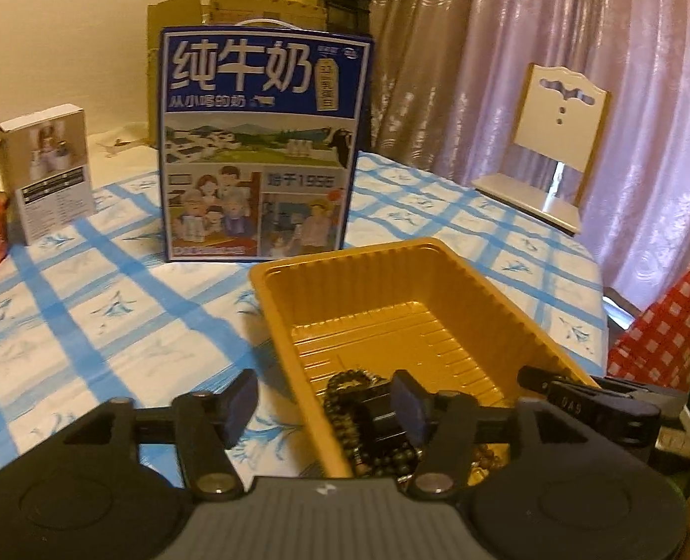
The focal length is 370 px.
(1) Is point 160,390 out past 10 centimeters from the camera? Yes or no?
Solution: yes
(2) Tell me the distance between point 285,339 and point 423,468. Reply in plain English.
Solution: The estimated distance from point 423,468 to point 285,339 is 21.0 centimeters.
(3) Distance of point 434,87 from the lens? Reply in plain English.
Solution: Seen from the camera, point 434,87 lies at a depth of 155.4 centimeters.
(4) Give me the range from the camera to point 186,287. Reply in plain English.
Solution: From the viewpoint of this photo, point 186,287 is 38.7 centimeters away.
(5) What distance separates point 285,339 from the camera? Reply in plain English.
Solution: The depth of point 285,339 is 26.5 centimeters.
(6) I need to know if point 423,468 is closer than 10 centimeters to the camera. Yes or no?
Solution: yes
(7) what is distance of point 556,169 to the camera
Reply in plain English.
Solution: From the lens, point 556,169 is about 135.2 centimeters away.
